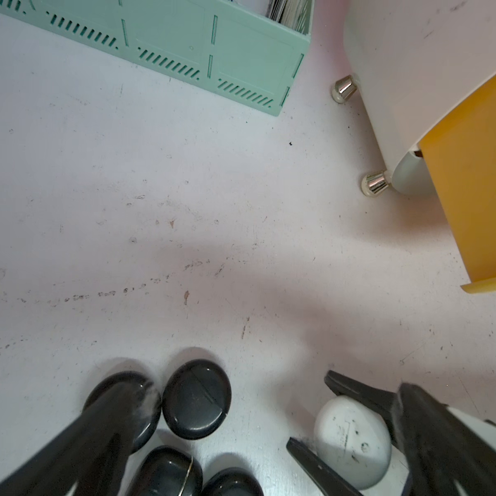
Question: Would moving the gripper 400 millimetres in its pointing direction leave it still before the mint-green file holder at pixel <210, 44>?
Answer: No

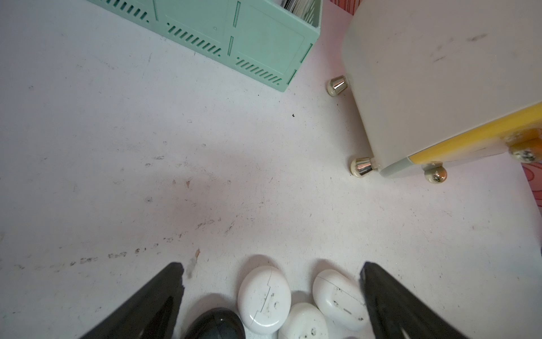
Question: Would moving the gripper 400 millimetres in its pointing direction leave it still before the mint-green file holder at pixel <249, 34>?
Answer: No

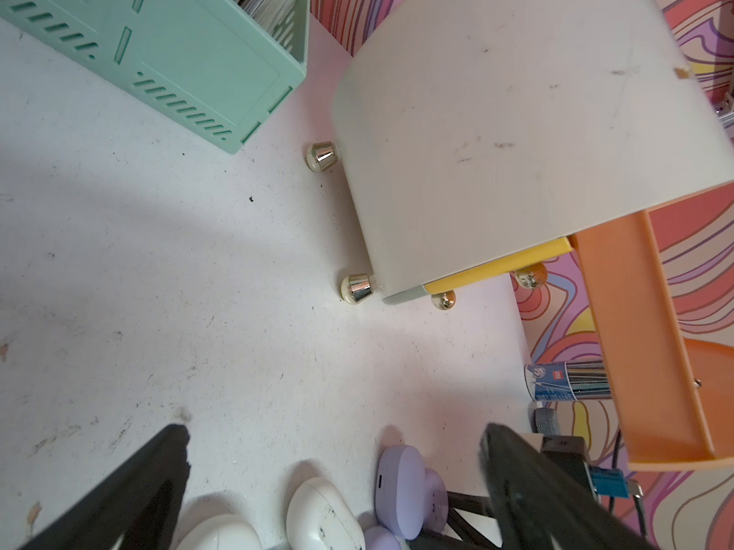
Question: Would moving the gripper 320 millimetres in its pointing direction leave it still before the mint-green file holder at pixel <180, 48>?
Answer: No

